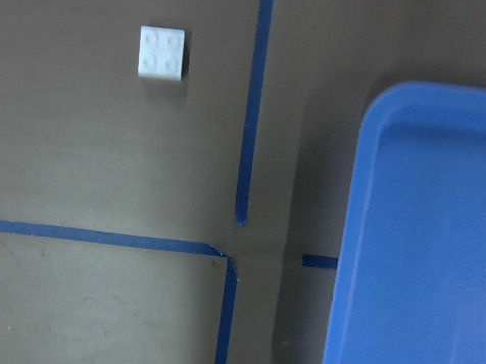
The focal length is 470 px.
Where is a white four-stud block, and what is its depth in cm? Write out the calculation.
Position in the image: (161, 45)
Endpoints: (159, 78), (163, 28)
Size in pixels = √((163 - 159)² + (78 - 28)²) = 50 px
Actual size ≈ 3.7 cm
Depth = focal length · actual size / size in pixels = 470 · 3.7 / 50 = 34.8 cm
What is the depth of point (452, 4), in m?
0.351
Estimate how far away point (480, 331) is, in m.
0.395
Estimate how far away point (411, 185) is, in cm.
36.9
